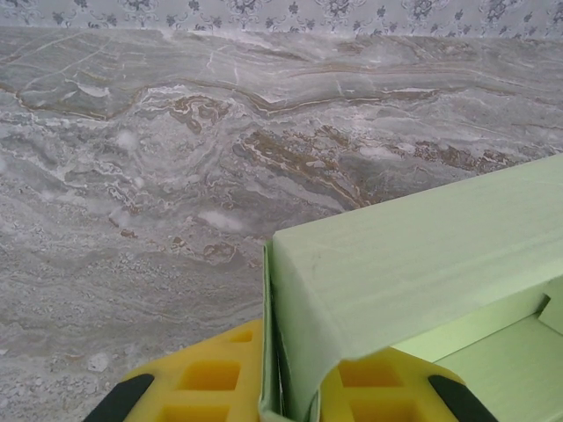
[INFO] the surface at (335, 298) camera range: 6.3 cm.
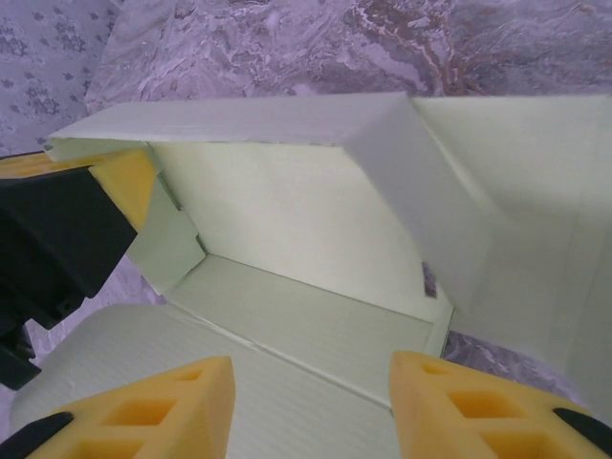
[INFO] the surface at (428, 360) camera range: 8.4 cm.
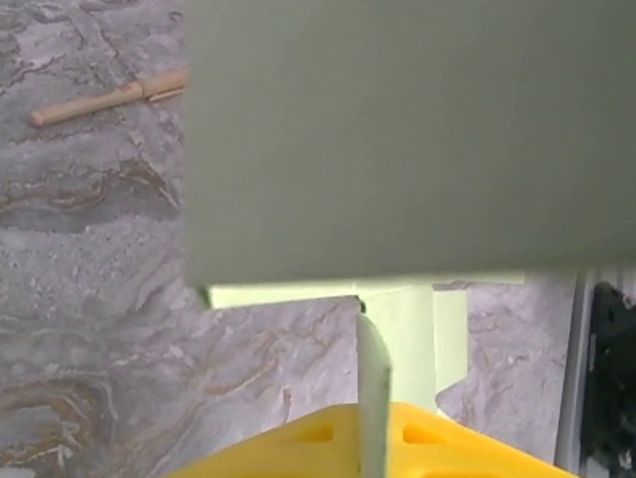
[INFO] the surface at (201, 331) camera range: 38.2 cm.
